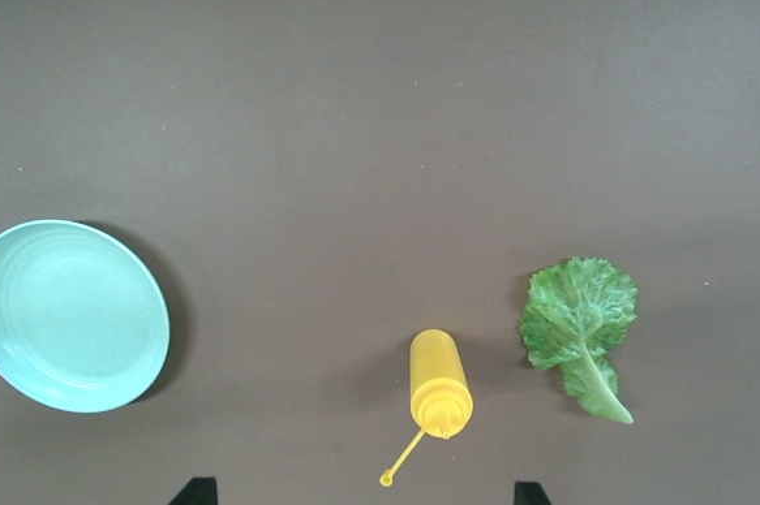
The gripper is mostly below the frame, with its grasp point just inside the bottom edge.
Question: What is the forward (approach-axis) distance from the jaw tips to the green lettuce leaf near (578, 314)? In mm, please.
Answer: 328 mm.

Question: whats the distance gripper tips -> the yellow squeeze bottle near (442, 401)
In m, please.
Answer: 0.217 m.

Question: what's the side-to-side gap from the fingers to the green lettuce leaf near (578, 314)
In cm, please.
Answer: Right by 18.3 cm.

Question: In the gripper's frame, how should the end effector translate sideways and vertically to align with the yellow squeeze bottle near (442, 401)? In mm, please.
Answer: Right by 42 mm, down by 34 mm.

